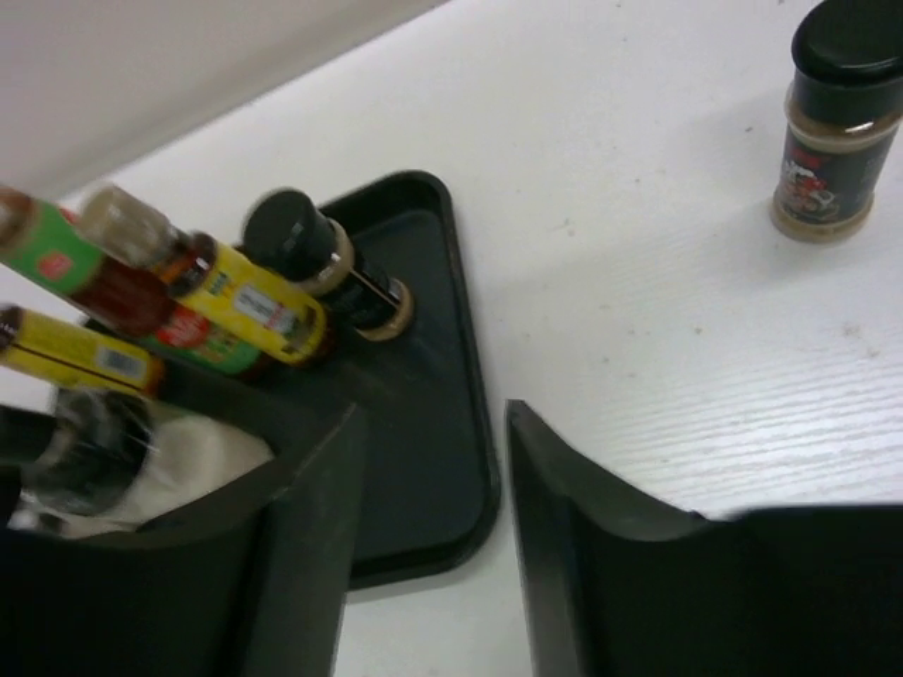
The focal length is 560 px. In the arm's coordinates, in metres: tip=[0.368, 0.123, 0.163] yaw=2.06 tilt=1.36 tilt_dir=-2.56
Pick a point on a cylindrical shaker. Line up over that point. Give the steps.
Cylindrical shaker: pixel (833, 120)
Spot straight below the gripper: (568, 502)
Error right in the image: about 0.128 m
Error up in the image: about 0.104 m
Image right, in the arm's axes = (cos(yaw), sin(yaw)) = (cos(2.06), sin(2.06)) = (-0.470, 0.883)
Image up, in the arm's axes = (-sin(yaw), cos(yaw)) = (-0.883, -0.470)
Move = error right * image right + error up * image up = 0.128 * (-0.470, 0.883) + 0.104 * (-0.883, -0.470) = (-0.152, 0.064) m
New position = tip + move = (0.368, 0.123) + (-0.152, 0.064) = (0.216, 0.187) m
Length of the move = sqrt((-0.152)^2 + 0.064^2) = 0.165 m
Lined up already (within 0.02 m)? 0.165 >= 0.02, so no
